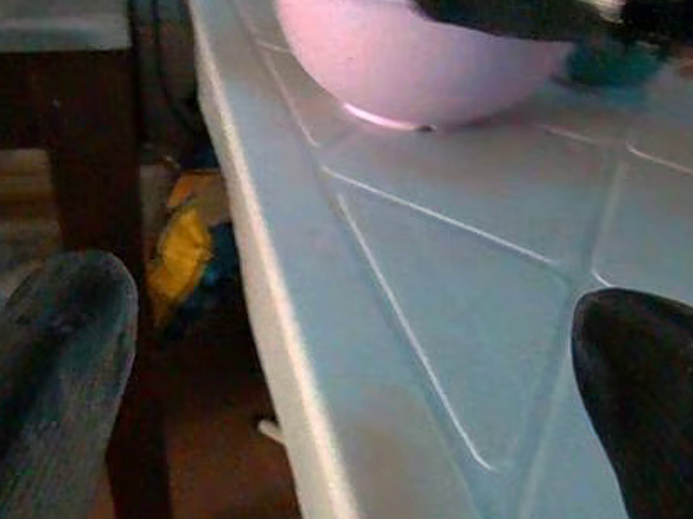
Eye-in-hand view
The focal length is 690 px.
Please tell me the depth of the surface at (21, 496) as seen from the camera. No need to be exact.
~0.06 m
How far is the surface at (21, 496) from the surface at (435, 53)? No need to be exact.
~0.22 m
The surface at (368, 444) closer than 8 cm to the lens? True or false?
False
